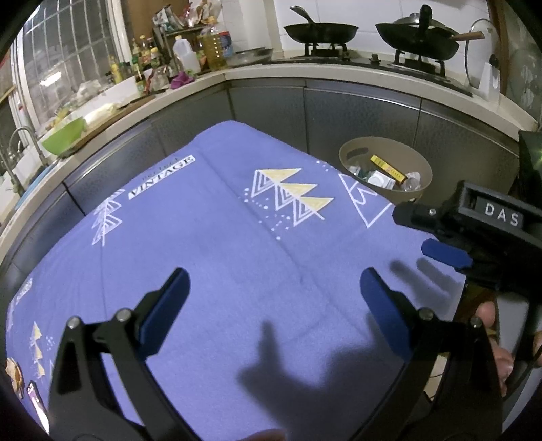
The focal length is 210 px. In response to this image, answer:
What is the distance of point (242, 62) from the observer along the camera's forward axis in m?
0.741

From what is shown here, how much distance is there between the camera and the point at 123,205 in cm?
35.1

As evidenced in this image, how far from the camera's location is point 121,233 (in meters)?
0.295

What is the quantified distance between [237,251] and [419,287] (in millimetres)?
219

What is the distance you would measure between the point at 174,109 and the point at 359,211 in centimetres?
72.3

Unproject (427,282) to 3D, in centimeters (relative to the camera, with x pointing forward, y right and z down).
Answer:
(18.2, 17.4, 7.6)

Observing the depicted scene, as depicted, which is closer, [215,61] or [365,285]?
[365,285]

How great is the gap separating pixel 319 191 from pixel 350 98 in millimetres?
415

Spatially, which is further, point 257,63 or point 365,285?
point 257,63

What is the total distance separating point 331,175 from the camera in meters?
0.304

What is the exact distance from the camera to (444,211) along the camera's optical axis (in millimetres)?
90

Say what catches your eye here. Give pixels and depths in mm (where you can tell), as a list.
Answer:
- pale counter (237, 73): 683 mm
- lime-green bowl (64, 136)
- periwinkle-blue cloth (237, 265): 236 mm

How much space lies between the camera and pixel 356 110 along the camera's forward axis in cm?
53.5

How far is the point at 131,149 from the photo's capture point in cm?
56.8

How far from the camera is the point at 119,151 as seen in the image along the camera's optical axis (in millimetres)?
530

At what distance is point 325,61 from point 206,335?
0.750 metres

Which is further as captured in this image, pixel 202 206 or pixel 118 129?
pixel 118 129

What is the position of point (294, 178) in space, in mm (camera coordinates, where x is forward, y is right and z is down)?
(321, 32, -58)
